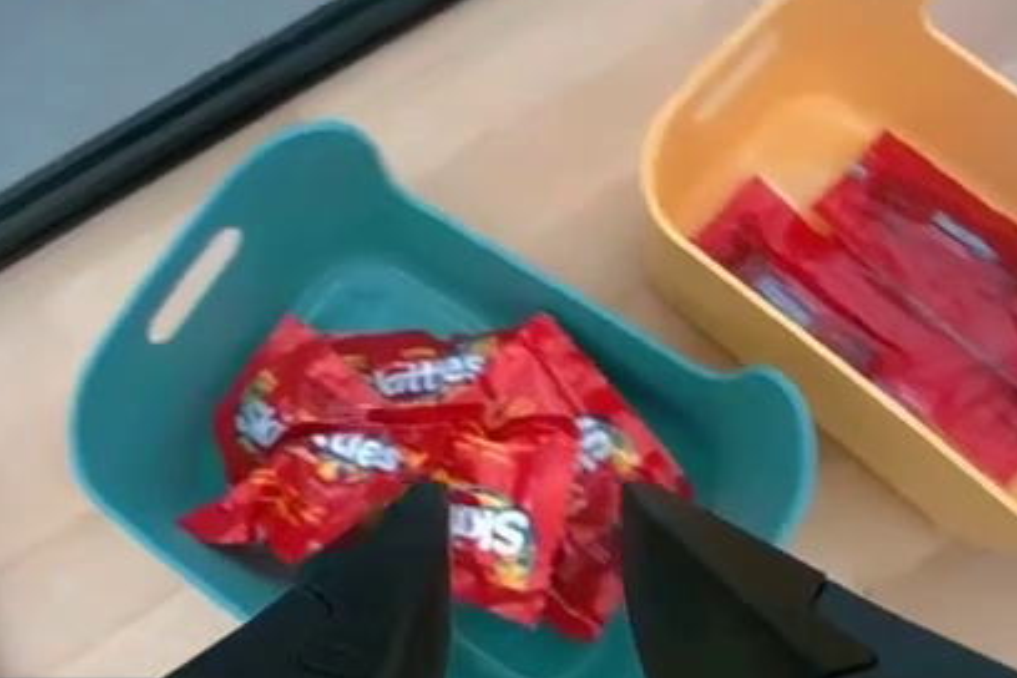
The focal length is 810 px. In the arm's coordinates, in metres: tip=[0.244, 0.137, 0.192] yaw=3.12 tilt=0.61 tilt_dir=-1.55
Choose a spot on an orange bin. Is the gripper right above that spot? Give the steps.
Orange bin: at (838, 71)
Spot straight below the gripper: (517, 568)
Gap right in the image: about 0.132 m
Gap up in the image: about 0.194 m
Image right, in the arm's axes = (cos(yaw), sin(yaw)) = (cos(3.12), sin(3.12)) = (-1.000, 0.022)
Image up, in the arm's axes = (-sin(yaw), cos(yaw)) = (-0.022, -1.000)
Move = gap right * image right + gap up * image up = 0.132 * (-1.000, 0.022) + 0.194 * (-0.022, -1.000) = (-0.136, -0.191) m
Goal = tip + move = (0.244, 0.137) + (-0.136, -0.191) = (0.108, -0.054) m
Distance to move = sqrt((-0.136)^2 + (-0.191)^2) = 0.234 m
Lined up (within 0.02 m)? 0.234 >= 0.02, so no
